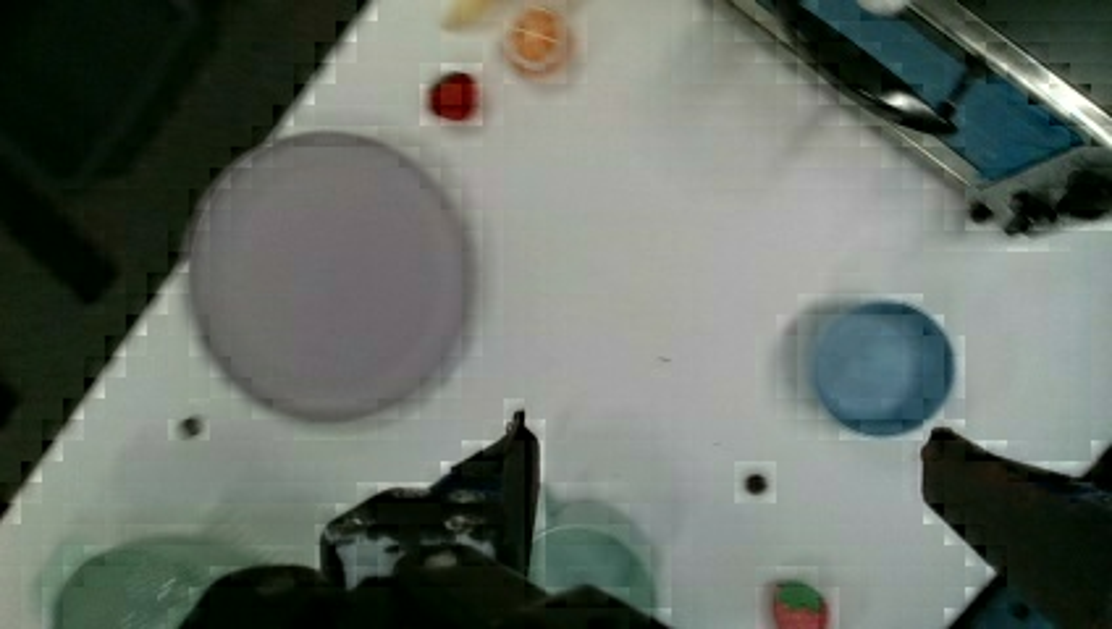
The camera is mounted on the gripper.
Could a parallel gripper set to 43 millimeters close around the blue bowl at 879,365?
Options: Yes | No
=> No
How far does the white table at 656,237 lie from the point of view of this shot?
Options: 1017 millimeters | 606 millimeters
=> 606 millimeters
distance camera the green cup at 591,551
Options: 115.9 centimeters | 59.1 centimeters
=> 59.1 centimeters
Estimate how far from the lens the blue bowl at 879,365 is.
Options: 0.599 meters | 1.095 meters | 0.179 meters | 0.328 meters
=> 0.599 meters
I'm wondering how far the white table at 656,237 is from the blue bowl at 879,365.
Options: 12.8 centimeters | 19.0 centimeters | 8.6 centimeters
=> 19.0 centimeters
